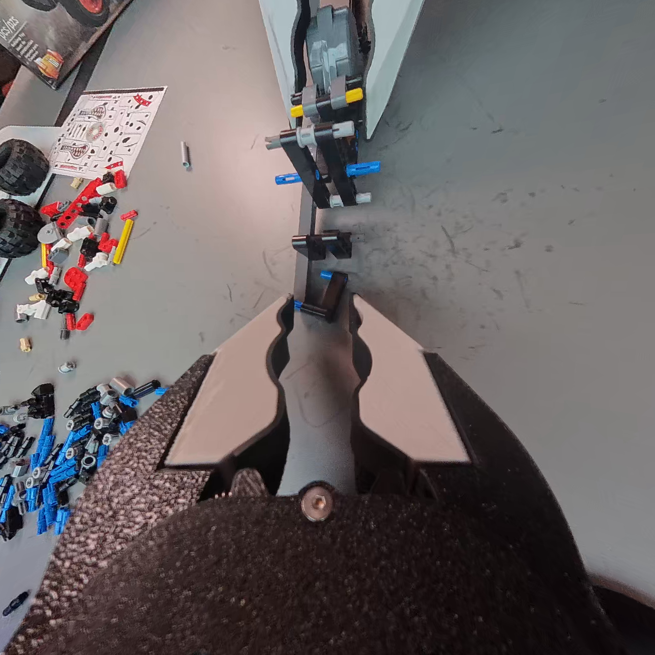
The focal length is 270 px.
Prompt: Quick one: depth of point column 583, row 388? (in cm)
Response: 12.0

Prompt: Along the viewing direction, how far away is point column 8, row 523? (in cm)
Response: 19.3

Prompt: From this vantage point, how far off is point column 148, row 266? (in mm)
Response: 220

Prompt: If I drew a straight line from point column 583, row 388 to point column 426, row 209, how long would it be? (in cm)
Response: 11.7

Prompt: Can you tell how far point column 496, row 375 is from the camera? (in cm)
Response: 13.1

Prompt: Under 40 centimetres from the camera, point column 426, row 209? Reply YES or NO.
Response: YES.

